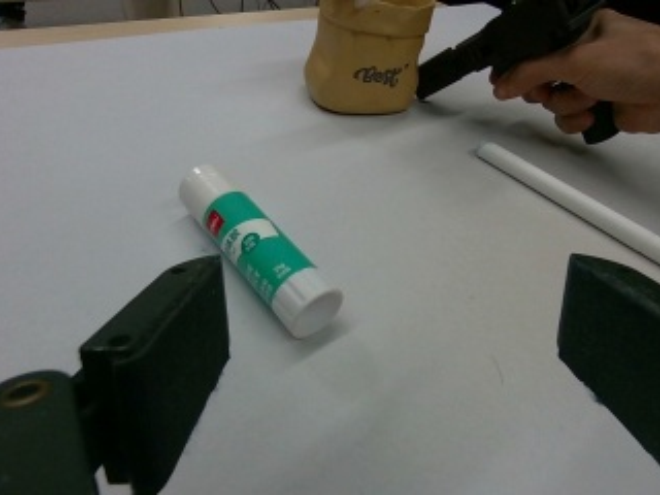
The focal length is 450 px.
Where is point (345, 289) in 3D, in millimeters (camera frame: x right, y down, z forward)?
(7, 19, 202)

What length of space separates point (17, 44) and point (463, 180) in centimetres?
39.2

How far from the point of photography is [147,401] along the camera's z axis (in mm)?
65

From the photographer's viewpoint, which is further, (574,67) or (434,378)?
(574,67)

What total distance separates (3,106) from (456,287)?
0.951ft

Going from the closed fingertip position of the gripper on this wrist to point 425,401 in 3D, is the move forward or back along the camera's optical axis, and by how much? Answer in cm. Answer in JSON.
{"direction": "forward", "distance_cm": 5.4}

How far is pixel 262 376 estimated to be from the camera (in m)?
0.17

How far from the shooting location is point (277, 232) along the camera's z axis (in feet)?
0.63

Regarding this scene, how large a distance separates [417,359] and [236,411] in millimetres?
72

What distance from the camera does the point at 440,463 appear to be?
149 millimetres

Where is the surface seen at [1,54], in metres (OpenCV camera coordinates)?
(-0.236, -0.139, 0.333)

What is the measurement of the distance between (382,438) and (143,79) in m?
0.30

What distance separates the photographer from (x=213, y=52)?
15.07 inches

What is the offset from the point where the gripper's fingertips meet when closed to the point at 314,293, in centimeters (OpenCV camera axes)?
(-2.3, 1.1, 5.9)

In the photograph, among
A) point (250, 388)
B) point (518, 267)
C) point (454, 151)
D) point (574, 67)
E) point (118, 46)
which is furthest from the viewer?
point (118, 46)

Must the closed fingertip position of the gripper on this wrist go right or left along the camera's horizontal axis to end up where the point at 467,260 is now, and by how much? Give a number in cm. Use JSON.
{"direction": "right", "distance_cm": 5.3}

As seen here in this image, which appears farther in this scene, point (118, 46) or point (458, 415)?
point (118, 46)

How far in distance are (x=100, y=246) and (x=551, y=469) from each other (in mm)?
205

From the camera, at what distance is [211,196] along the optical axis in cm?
20.6

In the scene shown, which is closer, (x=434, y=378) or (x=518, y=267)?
(x=434, y=378)

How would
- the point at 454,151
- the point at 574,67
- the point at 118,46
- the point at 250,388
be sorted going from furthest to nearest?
the point at 118,46 → the point at 454,151 → the point at 574,67 → the point at 250,388

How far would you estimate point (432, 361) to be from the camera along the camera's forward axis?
17.9 centimetres

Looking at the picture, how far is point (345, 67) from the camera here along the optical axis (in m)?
0.29

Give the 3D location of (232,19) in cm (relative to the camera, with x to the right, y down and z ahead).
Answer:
(-10.9, -25.6, 50.5)

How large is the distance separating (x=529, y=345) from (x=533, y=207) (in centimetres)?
11.0

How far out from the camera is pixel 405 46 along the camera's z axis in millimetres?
296

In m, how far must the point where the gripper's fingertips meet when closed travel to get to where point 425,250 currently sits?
0.12
